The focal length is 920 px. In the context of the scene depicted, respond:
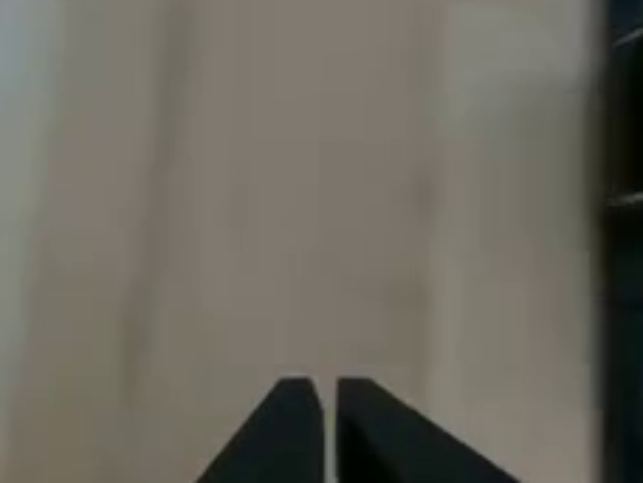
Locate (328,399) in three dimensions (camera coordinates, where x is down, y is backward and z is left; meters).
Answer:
(0.036, -0.211, -0.001)

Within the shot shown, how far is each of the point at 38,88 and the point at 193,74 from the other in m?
0.036

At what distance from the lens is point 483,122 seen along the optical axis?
0.238 meters

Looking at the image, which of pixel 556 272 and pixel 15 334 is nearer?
pixel 15 334

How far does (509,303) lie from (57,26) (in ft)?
0.416

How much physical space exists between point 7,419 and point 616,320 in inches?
5.95

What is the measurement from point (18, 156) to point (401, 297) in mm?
95

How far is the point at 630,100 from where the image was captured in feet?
0.786

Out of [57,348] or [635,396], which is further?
[635,396]

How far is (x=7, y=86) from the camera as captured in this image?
7.86 inches

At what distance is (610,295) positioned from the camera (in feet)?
0.790

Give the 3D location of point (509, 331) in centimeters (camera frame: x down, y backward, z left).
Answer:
(2.2, -23.0, -4.5)

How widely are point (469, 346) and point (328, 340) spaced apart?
0.118ft

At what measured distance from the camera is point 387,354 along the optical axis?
21.9 centimetres

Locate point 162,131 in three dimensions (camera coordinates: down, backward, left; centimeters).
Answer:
(-2.5, -21.0, 3.7)

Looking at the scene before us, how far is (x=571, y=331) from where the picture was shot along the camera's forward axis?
0.235m

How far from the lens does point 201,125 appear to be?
0.213 meters

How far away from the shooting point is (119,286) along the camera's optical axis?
0.201 m

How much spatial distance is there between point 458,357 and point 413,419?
13.2cm

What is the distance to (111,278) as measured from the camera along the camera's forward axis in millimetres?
201

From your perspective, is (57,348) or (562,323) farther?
(562,323)
